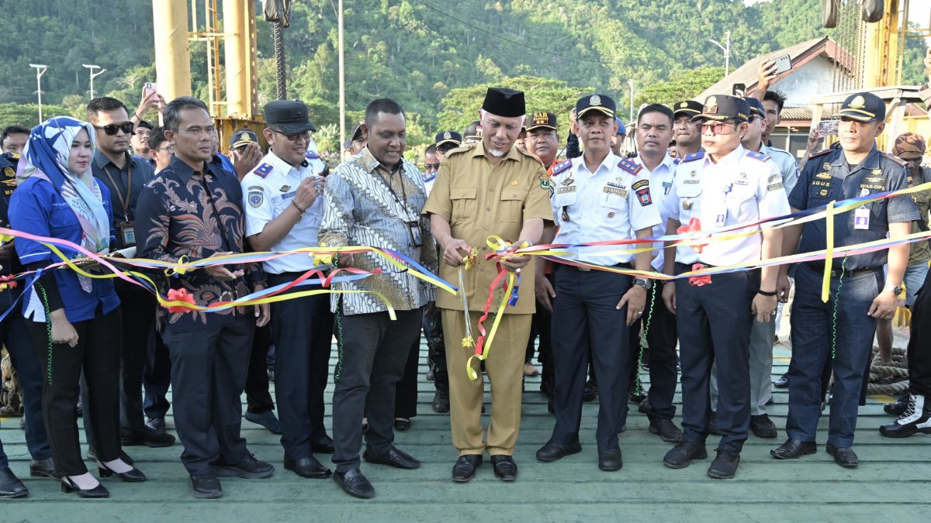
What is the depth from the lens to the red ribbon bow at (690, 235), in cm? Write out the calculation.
Opposite edges: (681, 225), (701, 252)
Real size across the line of sight ~ 17.1 cm
Size in pixels = sqrt((701 - 681)**2 + (252 - 225)**2) = 34 px
Focal length ~ 750 px
Distance from the camera = focal length * real size / size in pixels = 750 * 17.1 / 34 = 377.2 cm
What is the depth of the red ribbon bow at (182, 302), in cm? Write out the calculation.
Opposite edges: (166, 301), (195, 301)
Real size across the line of sight ~ 12.4 cm
Size in pixels = 195 - 166 = 29 px
Distance from the camera = focal length * real size / size in pixels = 750 * 12.4 / 29 = 320.7 cm
